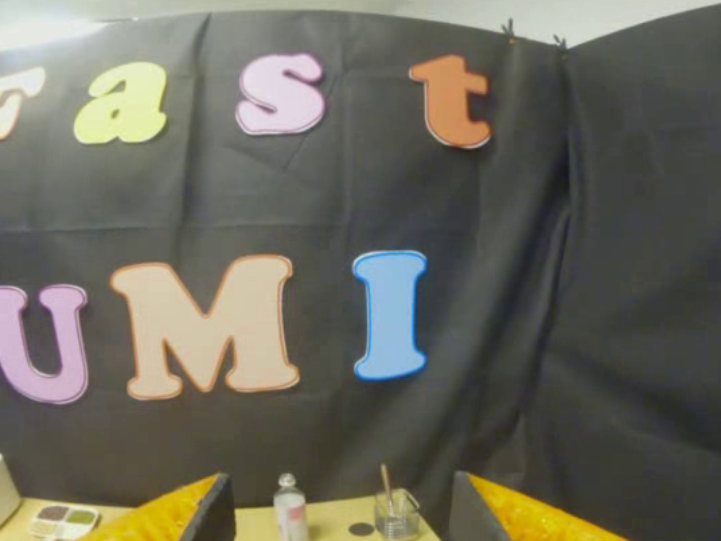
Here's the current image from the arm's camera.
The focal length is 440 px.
Input: At what distance from the camera does the little bottle @ (291, 510) appear?
Output: 27.2 inches
Input: What is the distance between the camera and point (507, 253)?
Output: 40.6 inches
Input: So how far is the little bottle @ (291, 510) from the stick @ (386, 483)?
Output: 10.9 inches
Input: Looking at this photo, what's the depth of point (466, 82)?
Output: 40.9 inches
Input: Is the stick @ (386, 483) more than 80 inches from where the picture was taken?
Output: nope
Input: Give me the depth of point (78, 456).
Output: 29.2 inches
